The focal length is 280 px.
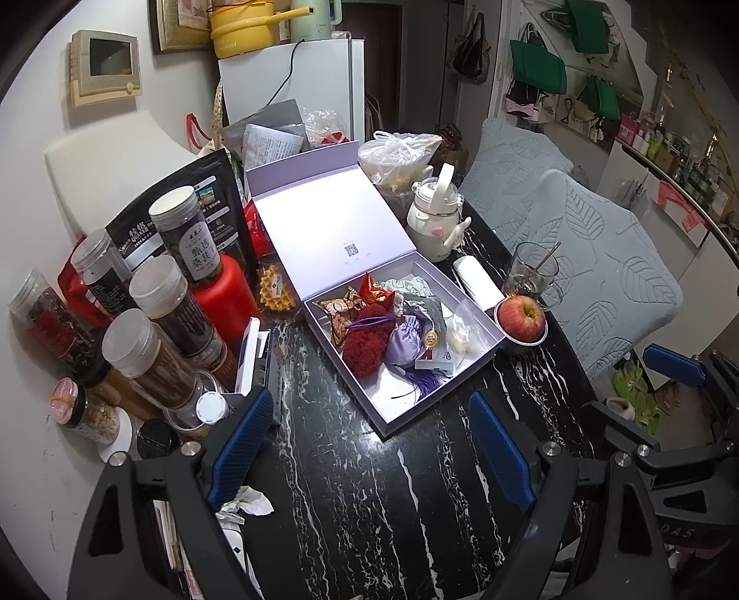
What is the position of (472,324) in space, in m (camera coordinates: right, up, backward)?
(0.171, -0.020, -0.446)

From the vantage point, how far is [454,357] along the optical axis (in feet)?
1.356

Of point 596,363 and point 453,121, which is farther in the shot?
point 453,121

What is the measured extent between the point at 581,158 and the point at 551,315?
2009 millimetres

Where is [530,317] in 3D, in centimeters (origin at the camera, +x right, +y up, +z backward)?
(24.6, -0.7, -38.1)

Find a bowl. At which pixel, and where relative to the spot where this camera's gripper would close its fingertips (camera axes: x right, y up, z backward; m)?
(526, 347), offset (0.246, -0.019, -0.259)

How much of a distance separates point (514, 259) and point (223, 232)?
0.482 m

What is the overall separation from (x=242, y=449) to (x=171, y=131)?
2.689ft

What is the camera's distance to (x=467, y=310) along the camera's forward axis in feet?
1.462

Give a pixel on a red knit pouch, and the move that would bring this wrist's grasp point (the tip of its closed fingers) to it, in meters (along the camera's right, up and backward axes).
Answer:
[364, 344], offset (-0.005, -0.008, -0.245)

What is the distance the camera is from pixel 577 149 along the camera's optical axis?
4.845 feet

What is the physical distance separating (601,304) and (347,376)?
54.7cm

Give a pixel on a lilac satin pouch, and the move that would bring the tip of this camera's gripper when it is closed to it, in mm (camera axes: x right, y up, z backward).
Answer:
(403, 342), offset (49, -7, -261)

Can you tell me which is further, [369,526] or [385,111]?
[385,111]

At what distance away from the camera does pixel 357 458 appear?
0.340 metres

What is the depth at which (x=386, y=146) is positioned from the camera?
1.696 ft

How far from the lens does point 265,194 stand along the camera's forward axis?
45.9 cm

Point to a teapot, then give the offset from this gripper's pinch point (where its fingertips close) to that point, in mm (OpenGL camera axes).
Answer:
(436, 221), offset (121, 196, -345)

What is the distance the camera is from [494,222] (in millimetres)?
873

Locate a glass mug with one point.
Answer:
[530,274]

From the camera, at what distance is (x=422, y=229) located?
0.492m

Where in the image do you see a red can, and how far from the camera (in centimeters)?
(227,291), 32.7 centimeters

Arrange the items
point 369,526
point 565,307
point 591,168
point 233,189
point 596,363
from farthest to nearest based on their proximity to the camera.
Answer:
point 591,168 → point 565,307 → point 596,363 → point 233,189 → point 369,526
